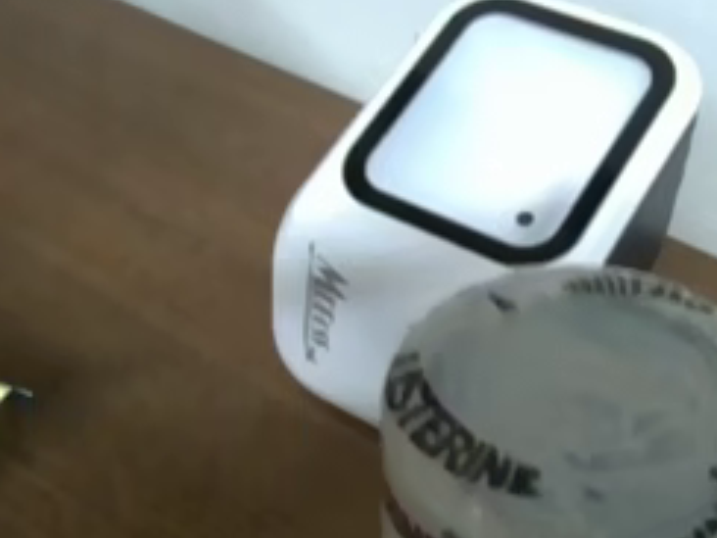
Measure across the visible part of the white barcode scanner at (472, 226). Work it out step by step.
Real size: about 14.5 cm
Edge pixels: (329, 401), (637, 27)
Size in pixels = sqrt((637 - 329)^2 + (401 - 27)^2) = 484 px
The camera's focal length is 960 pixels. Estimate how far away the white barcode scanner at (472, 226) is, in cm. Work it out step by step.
Distance = focal length * real size / size in pixels = 960 * 14.5 / 484 = 28.8 cm
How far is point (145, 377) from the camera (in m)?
0.304
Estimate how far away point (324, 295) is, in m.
0.271
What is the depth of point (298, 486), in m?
0.278
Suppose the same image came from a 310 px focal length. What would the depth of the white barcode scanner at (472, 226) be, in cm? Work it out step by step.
Distance = focal length * real size / size in pixels = 310 * 14.5 / 484 = 9.3 cm
